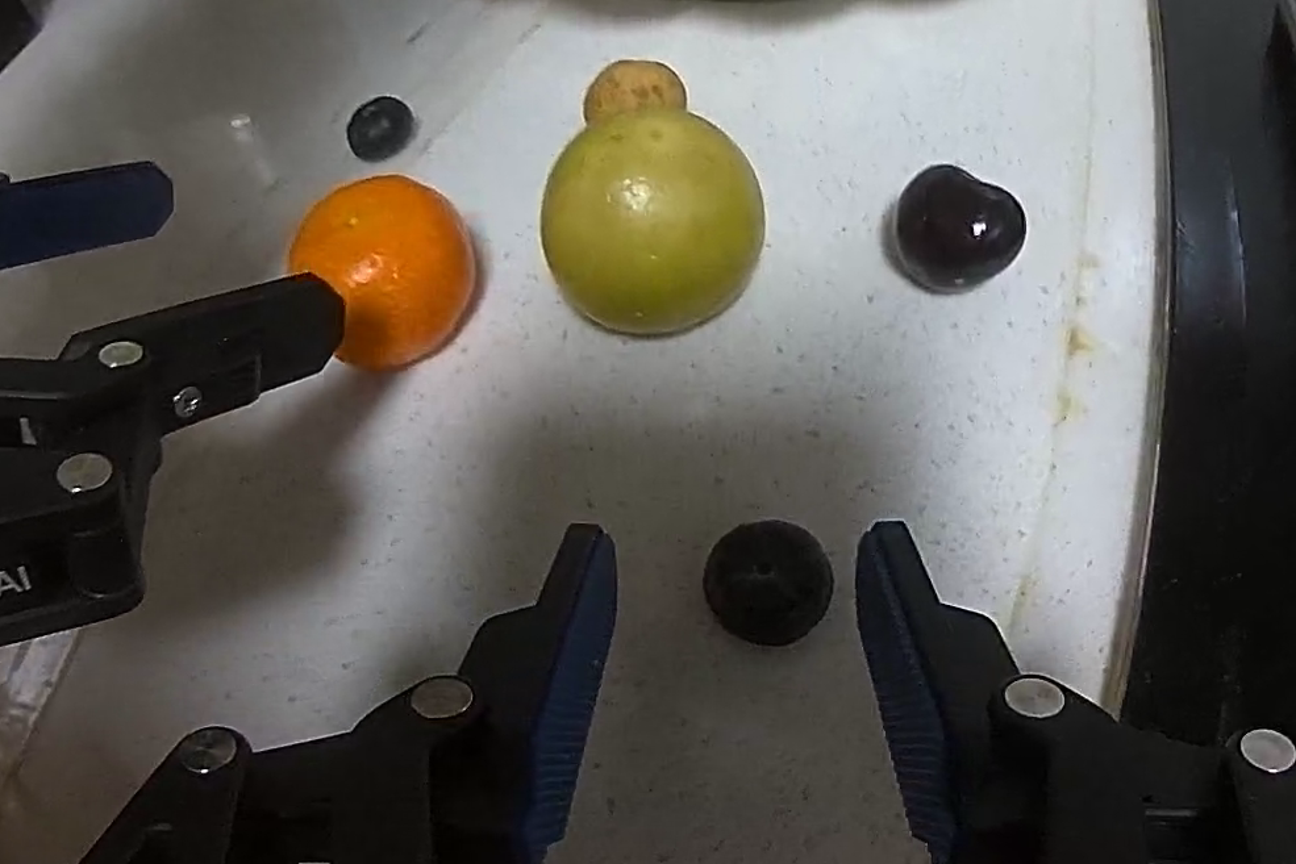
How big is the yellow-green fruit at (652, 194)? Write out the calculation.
True span ~ 4.6 cm
Edges: (652, 108), (652, 333)
Span in pixels = 333 - 108 = 225 px
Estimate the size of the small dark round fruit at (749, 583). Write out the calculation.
True span ~ 2.3 cm
Edges: (703, 583), (833, 583)
Span in pixels = 833 - 703 = 130 px
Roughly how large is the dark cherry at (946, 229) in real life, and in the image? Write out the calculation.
True span ~ 2.9 cm
Edges: (893, 205), (1013, 261)
Span in pixels = sqrt((1013 - 893)**2 + (261 - 205)**2) = 132 px
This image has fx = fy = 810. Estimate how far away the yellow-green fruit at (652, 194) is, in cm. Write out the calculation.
Depth = focal length * true span / span in pixels = 810 * 4.6 / 225 = 16.6 cm
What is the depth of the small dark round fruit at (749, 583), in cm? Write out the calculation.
Depth = focal length * true span / span in pixels = 810 * 2.3 / 130 = 14.3 cm
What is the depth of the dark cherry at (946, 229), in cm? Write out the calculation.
Depth = focal length * true span / span in pixels = 810 * 2.9 / 132 = 17.8 cm
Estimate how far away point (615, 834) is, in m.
0.118
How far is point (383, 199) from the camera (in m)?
0.167
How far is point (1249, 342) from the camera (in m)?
0.160
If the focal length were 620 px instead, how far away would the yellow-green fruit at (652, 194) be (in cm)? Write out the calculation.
Depth = focal length * true span / span in pixels = 620 * 4.6 / 225 = 12.7 cm
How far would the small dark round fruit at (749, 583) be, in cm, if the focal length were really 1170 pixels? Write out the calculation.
Depth = focal length * true span / span in pixels = 1170 * 2.3 / 130 = 20.7 cm
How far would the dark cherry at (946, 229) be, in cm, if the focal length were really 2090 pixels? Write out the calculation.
Depth = focal length * true span / span in pixels = 2090 * 2.9 / 132 = 45.9 cm
